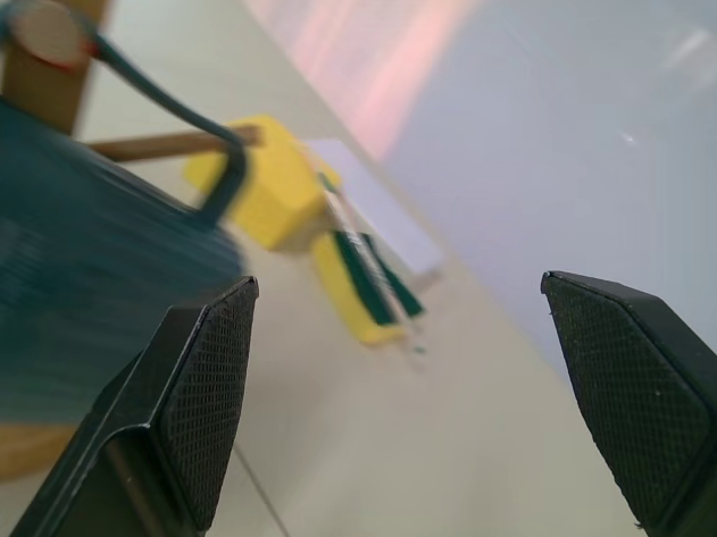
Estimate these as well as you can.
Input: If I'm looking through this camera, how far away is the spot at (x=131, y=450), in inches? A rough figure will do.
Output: 2 in.
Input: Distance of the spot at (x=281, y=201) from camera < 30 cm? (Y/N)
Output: N.
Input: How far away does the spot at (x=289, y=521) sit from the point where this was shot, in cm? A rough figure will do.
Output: 24 cm.
